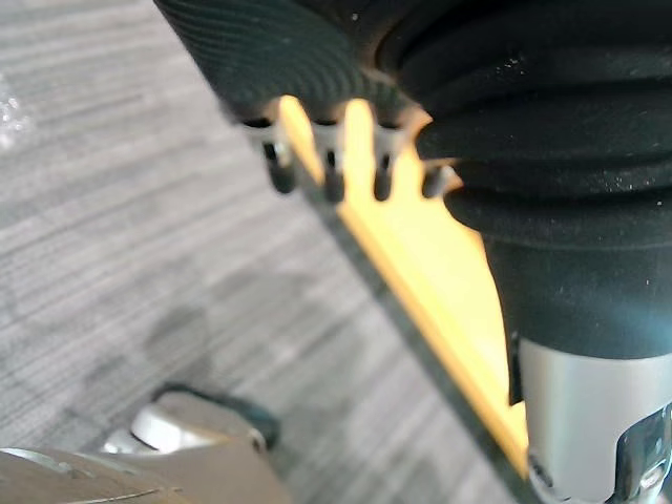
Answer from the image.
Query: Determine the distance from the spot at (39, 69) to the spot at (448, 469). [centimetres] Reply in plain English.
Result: Around 97.2 cm, point to point.
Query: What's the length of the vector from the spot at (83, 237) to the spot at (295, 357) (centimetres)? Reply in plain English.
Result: Somewhere around 36.5 cm.
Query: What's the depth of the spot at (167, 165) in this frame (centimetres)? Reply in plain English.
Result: Approximately 54.3 cm.
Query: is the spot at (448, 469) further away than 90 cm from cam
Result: no
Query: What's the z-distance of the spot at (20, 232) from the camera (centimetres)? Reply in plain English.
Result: It's about 44.1 cm away.
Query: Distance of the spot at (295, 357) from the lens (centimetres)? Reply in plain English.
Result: 52.0 cm.
